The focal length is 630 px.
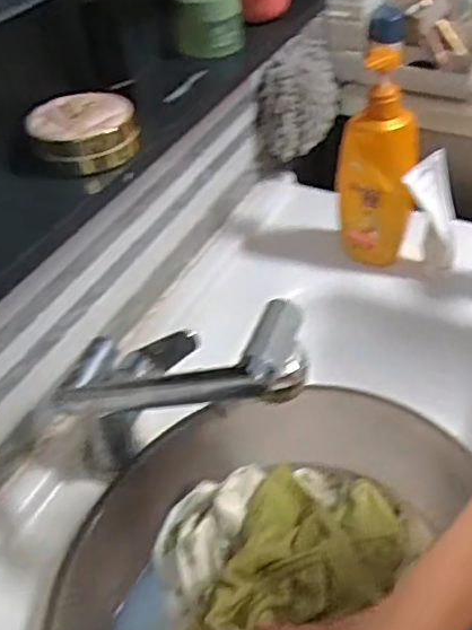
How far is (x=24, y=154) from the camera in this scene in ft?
1.480

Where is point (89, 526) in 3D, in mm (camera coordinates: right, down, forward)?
(-127, 188, 578)

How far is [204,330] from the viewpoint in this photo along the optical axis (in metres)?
0.745

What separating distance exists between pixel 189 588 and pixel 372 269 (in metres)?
0.459

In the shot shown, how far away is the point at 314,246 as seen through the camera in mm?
866

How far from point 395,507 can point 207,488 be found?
187 millimetres

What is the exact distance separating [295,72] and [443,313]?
367 millimetres

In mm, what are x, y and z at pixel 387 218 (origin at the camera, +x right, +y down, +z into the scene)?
(192, -122, 777)

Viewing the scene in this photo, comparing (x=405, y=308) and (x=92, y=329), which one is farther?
(x=405, y=308)

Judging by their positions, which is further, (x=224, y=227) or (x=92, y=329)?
(x=224, y=227)

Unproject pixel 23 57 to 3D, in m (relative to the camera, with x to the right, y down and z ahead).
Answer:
(-0.159, -0.196, 0.501)

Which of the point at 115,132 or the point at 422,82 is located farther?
the point at 422,82

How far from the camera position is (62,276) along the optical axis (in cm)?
60.5

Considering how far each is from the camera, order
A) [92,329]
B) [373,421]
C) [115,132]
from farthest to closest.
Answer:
1. [92,329]
2. [373,421]
3. [115,132]

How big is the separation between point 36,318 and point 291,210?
45.5cm

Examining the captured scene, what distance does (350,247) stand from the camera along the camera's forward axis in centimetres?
83.3

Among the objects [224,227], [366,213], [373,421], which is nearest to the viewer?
[373,421]

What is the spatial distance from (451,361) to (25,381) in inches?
18.97

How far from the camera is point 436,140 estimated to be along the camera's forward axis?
2.780 ft

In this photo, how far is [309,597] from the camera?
484 mm

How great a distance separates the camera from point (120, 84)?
52.1cm

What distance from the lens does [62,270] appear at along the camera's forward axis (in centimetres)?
60.2

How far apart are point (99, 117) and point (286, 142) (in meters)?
0.444
